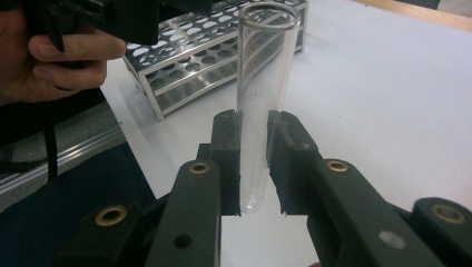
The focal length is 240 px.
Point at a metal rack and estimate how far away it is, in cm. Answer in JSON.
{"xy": [173, 82], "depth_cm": 28.3}
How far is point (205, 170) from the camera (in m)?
0.071
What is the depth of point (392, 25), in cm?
40.3
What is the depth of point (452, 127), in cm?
24.7
